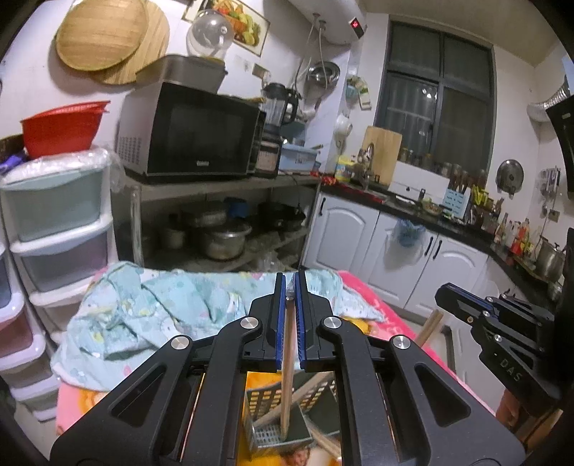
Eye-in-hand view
The depth of the microwave at (189,132) is 54.0 cm.
From where the picture was taken, the spot at (248,119) is about 69.5 cm away.
How much farther the spot at (391,246) is than the spot at (203,150) from the camera: 68.8 cm.
In this image, the depth of the spot at (466,161) is roughly 137.8 cm.
In the comparison between the spot at (281,110) and the crumpled light-blue cloth at (161,308), the closer to the camera is the crumpled light-blue cloth at (161,308).
The distance between the lens and the spot at (165,293) is 39.7 cm.
The spot at (247,362) is at a depth of 6.3 cm.
